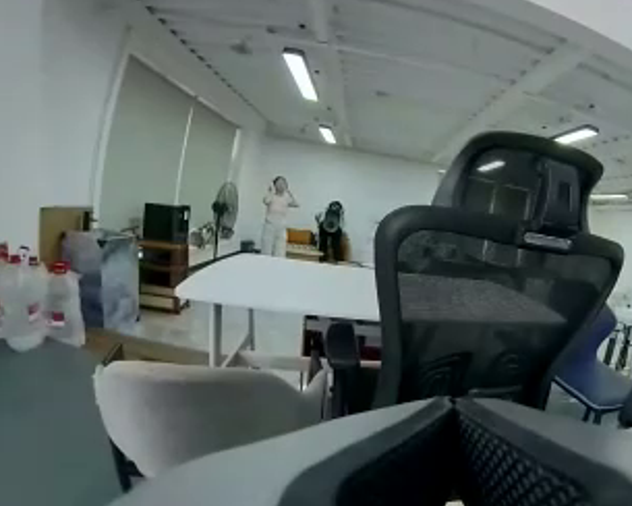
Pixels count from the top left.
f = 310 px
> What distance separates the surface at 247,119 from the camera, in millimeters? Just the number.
5234
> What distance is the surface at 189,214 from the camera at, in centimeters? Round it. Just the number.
431
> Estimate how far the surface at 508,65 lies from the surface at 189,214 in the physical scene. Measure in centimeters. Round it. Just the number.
412
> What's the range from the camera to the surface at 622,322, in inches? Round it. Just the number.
61
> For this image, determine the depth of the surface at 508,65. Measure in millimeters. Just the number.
2296
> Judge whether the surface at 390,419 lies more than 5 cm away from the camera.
yes
